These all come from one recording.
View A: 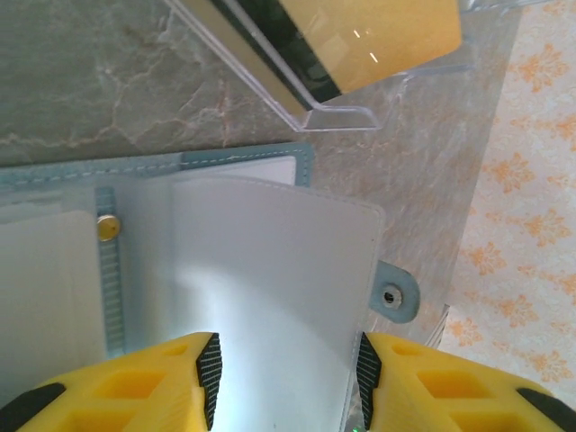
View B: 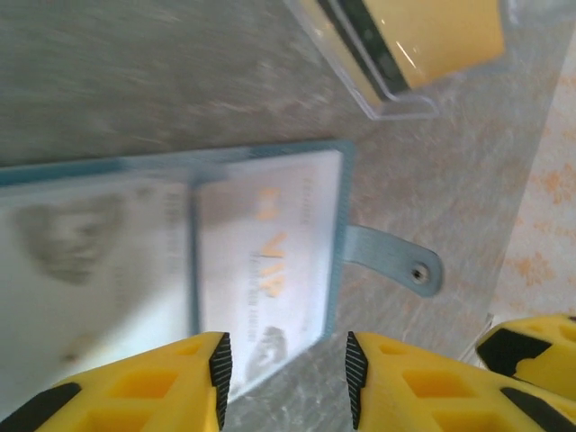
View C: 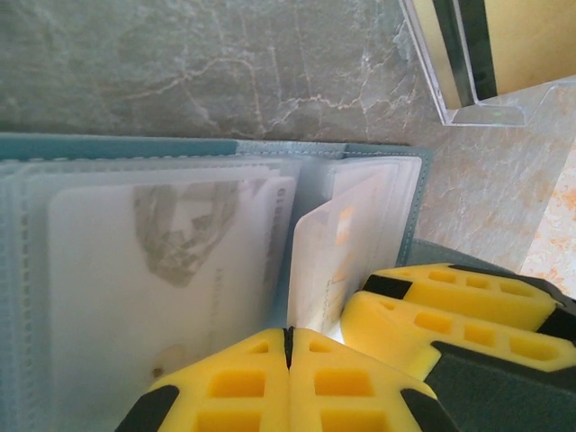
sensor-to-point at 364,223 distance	0.12 metres
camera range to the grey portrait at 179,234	0.07 metres
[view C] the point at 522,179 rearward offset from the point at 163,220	0.25 metres
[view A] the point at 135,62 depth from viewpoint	0.08 metres
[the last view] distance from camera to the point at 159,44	0.06 metres
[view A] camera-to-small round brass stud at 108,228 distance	0.08 metres
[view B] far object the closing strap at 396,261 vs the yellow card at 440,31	The closing strap
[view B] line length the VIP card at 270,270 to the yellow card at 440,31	0.11 metres
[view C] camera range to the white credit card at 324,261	0.10 metres
